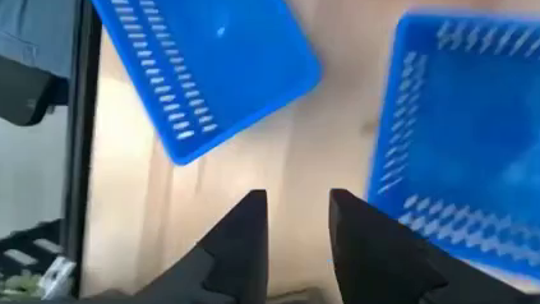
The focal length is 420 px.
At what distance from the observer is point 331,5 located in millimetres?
265

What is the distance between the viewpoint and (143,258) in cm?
36.9

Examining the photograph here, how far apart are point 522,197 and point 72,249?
37.9cm

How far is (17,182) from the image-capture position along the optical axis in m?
1.12

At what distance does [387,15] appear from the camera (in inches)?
9.90

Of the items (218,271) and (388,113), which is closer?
(218,271)

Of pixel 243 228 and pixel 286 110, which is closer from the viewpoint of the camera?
pixel 243 228

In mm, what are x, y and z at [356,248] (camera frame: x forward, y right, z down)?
(85, 18, 20)

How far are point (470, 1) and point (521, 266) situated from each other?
14.3cm

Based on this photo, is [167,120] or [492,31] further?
[167,120]

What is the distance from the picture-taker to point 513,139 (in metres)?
0.23

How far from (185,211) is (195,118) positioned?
0.286ft

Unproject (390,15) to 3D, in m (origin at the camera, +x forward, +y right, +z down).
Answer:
(0.251, 0.073, -0.083)

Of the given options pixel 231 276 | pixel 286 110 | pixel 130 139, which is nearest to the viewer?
pixel 231 276

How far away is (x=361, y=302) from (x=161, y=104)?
0.22 m

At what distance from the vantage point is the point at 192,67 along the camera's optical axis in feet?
1.02

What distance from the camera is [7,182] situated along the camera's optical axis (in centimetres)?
115.1

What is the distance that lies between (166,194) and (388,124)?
20.9 cm

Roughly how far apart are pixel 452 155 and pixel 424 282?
204 millimetres

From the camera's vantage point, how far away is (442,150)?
24.9cm

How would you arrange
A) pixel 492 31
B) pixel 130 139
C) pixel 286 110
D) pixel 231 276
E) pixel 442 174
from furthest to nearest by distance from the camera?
pixel 130 139
pixel 286 110
pixel 442 174
pixel 492 31
pixel 231 276

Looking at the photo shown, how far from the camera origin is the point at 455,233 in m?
0.23

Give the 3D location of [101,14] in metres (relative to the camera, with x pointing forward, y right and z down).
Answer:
(0.273, -0.113, -0.092)
